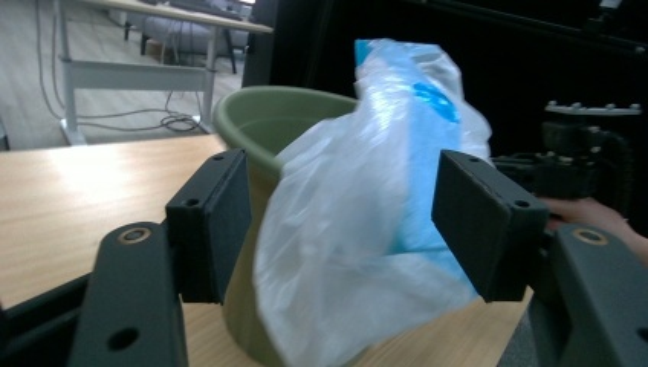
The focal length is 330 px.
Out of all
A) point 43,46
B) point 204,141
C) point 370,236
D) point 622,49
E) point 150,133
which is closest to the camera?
point 370,236

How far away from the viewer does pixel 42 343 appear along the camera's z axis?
0.060m

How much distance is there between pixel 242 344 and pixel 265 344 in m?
0.032

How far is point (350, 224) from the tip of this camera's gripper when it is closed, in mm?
22

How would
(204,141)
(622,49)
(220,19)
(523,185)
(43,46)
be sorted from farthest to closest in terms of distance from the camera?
(43,46), (220,19), (622,49), (204,141), (523,185)

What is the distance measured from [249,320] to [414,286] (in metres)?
0.189

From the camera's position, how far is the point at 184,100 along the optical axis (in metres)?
2.496

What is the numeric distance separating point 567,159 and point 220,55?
145.91 inches

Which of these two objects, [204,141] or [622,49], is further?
[622,49]

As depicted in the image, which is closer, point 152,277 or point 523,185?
point 152,277

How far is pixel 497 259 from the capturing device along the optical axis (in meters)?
0.078

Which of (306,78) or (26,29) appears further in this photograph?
(26,29)

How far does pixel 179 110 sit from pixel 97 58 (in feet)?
4.150

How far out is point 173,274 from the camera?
6.9 centimetres

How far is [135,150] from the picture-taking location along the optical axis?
0.541 metres

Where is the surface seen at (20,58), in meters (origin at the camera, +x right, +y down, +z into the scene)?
(-2.190, -0.901, 2.382)

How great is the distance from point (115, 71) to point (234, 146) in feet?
6.237

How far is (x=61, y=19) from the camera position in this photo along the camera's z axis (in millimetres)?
1438

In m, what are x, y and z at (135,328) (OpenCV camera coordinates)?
(-0.029, 0.022, 0.050)

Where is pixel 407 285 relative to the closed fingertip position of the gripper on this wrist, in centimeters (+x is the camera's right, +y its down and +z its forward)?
(2.6, 4.2, 1.3)

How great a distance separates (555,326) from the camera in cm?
6.7

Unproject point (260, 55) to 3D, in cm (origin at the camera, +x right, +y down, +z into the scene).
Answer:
(-37.2, -75.1, 194.6)

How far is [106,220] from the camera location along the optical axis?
38.5cm

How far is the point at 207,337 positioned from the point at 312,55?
1615 mm

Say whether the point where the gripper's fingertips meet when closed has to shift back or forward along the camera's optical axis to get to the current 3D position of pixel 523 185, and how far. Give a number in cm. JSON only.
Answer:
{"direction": "forward", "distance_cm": 21.6}

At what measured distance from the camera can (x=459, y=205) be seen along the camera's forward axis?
0.313ft

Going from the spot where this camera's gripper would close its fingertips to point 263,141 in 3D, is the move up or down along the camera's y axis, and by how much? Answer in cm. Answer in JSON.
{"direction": "up", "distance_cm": 3.6}
